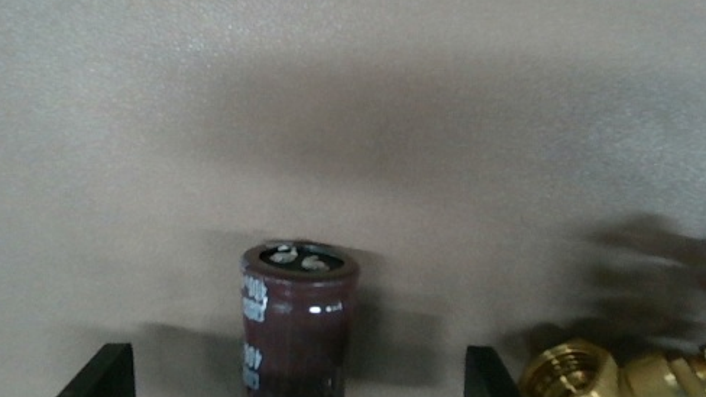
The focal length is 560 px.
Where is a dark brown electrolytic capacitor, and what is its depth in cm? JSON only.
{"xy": [295, 377], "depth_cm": 13.1}
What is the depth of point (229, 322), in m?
0.159
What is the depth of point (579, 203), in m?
0.152
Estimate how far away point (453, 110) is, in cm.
14.9
